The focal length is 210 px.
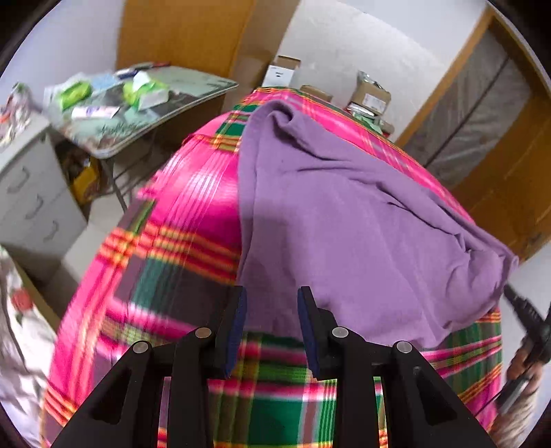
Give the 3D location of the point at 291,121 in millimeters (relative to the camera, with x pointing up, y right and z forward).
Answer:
(126, 19, 208)

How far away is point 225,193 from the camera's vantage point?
179 mm

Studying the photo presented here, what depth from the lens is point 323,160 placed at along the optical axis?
0.233m

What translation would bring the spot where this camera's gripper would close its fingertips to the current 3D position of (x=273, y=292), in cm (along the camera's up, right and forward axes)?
(-0.4, -0.1, 1.6)

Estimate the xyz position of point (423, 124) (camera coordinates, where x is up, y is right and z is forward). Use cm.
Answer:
(85.7, 113.8, 117.0)

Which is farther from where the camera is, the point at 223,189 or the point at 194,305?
the point at 223,189

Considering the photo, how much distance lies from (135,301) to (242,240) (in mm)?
90

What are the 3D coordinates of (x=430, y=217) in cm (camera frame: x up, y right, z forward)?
(3.0, 24.9, 27.4)

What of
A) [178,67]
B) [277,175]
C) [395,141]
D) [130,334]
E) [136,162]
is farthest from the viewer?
[395,141]

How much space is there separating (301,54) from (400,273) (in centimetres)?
136.6

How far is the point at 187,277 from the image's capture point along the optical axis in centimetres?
13.4

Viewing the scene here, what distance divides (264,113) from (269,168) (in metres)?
0.078

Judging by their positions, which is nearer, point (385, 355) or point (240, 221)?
point (385, 355)

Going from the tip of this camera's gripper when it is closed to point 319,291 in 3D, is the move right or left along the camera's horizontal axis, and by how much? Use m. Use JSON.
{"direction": "right", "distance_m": 0.034}

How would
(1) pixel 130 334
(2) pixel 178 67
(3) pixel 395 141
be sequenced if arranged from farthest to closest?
1. (3) pixel 395 141
2. (2) pixel 178 67
3. (1) pixel 130 334

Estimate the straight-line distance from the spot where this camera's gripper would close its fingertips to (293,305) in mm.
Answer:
26

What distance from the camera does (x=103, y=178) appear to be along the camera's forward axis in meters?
0.785

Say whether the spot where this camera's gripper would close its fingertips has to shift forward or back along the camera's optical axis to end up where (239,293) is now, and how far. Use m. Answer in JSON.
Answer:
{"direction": "back", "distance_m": 0.027}

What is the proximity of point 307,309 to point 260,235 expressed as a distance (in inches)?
3.13

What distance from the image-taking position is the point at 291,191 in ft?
0.640

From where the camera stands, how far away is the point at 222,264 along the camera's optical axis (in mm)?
149

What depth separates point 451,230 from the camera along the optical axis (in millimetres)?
286

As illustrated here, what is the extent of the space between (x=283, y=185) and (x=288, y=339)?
133 millimetres

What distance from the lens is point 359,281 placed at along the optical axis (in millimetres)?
173

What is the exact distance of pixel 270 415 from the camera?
10.4 cm

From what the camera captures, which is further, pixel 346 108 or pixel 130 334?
pixel 346 108

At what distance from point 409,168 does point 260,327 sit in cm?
48.0
